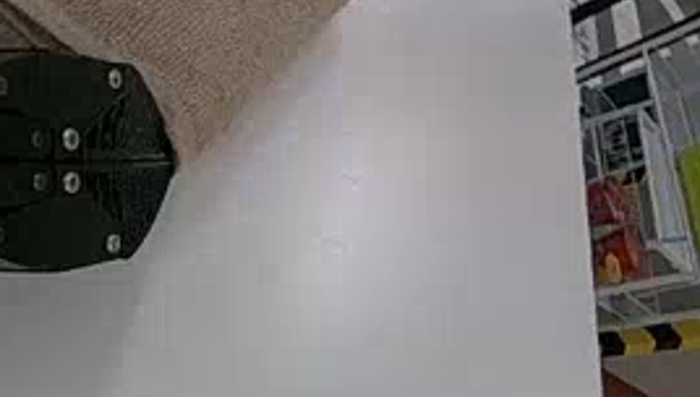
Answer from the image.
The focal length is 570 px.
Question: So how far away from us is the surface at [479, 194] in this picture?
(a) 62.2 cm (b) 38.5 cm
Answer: (b) 38.5 cm

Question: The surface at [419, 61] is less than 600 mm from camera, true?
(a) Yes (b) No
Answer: (a) Yes

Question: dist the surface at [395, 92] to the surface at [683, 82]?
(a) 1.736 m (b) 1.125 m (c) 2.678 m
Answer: (a) 1.736 m

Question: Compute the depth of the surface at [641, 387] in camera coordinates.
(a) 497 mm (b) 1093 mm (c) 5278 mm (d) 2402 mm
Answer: (d) 2402 mm

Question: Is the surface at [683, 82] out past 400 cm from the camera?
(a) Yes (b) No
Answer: (b) No

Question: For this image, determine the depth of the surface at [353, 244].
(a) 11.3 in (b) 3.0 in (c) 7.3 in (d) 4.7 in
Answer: (a) 11.3 in

